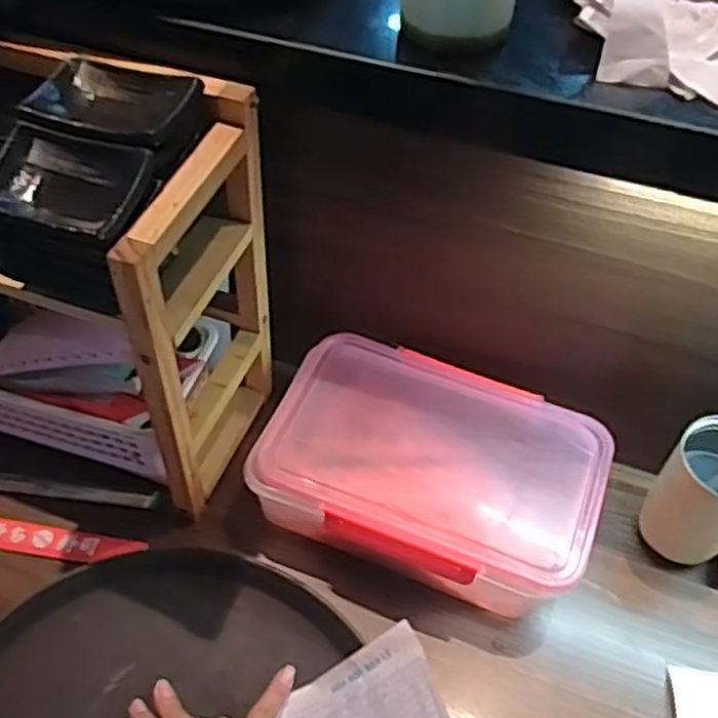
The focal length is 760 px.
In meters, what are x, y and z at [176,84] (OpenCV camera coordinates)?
(-0.117, -0.174, 0.491)

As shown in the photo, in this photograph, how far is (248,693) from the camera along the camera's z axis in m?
0.551

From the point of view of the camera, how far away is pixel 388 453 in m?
0.606

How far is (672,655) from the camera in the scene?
59.1 centimetres

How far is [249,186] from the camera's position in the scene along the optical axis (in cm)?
54.2

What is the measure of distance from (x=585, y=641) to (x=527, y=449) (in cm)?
15.7

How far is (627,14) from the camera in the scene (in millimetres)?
443

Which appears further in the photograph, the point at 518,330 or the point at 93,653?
the point at 518,330

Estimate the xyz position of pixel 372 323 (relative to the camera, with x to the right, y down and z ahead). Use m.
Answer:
(0.012, -0.032, 0.719)

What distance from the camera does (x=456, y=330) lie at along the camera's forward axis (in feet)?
2.346

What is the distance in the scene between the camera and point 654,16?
44.5 cm

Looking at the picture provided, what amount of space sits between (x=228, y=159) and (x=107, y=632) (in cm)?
35.6

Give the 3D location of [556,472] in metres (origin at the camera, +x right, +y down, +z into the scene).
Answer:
(0.150, 0.088, 0.592)

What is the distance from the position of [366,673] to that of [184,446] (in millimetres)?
212

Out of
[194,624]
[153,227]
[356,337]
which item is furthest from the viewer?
[356,337]

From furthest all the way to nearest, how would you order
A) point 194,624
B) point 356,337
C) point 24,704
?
1. point 356,337
2. point 194,624
3. point 24,704

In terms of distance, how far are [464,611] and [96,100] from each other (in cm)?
46.0

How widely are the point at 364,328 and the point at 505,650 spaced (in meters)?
0.308

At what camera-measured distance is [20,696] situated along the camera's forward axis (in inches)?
20.33

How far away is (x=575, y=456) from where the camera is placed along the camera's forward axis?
60.2 cm

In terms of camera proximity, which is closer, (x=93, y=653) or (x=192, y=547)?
(x=93, y=653)

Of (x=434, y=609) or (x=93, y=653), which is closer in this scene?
(x=93, y=653)

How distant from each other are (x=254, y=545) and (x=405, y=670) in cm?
16.9
